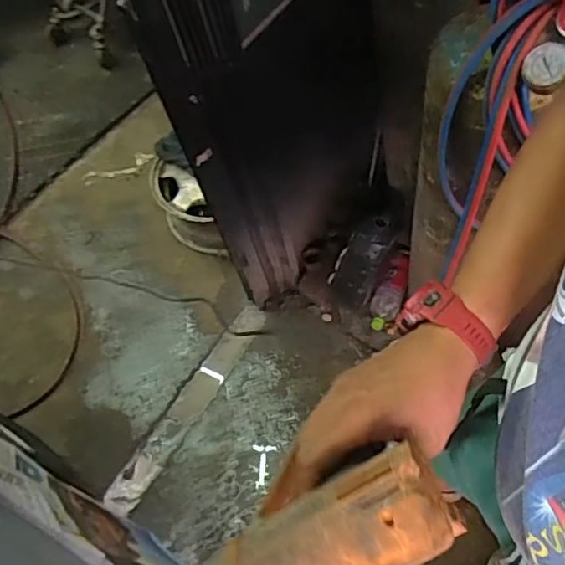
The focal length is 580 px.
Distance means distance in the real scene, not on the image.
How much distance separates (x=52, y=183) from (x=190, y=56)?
1.195 meters

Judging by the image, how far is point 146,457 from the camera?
1537mm

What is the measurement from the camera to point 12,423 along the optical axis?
1576mm

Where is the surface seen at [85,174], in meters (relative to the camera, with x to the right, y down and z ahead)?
(-0.648, -0.358, 2.084)

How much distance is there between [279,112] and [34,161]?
112.0 cm

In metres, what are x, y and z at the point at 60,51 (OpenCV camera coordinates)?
(-0.807, -0.855, 2.342)

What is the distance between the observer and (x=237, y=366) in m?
1.630

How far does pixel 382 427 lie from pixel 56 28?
2397 millimetres

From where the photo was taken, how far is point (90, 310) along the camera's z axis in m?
1.782

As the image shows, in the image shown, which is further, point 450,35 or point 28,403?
point 28,403

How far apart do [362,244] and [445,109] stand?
1.809ft

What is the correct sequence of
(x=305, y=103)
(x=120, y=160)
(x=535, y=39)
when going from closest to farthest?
(x=535, y=39) → (x=305, y=103) → (x=120, y=160)

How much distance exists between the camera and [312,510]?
1.191 ft

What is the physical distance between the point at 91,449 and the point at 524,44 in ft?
4.473

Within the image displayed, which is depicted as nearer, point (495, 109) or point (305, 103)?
point (495, 109)

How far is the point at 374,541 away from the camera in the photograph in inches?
13.06

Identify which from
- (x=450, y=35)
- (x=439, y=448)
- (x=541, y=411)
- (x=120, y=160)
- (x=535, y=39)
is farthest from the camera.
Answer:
(x=120, y=160)

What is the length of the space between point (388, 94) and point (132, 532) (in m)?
1.030

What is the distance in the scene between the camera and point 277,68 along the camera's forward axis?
130.2 centimetres

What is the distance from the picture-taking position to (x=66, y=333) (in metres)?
1.812

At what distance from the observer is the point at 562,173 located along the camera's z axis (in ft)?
1.334

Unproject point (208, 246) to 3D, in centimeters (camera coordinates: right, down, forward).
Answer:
(-21.5, -10.6, 181.8)

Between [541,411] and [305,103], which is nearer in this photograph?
[541,411]
